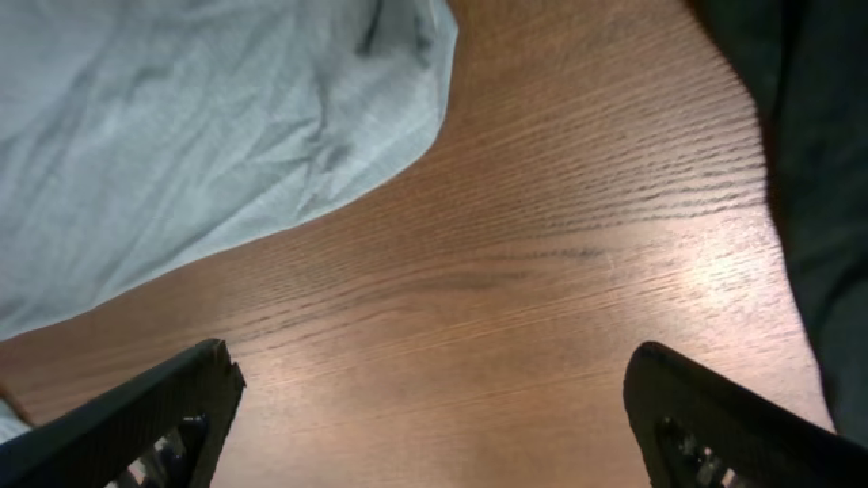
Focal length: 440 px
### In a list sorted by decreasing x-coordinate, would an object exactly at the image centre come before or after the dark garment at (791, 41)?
after

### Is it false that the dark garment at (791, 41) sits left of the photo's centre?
yes

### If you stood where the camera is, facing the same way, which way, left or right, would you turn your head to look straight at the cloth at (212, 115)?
left

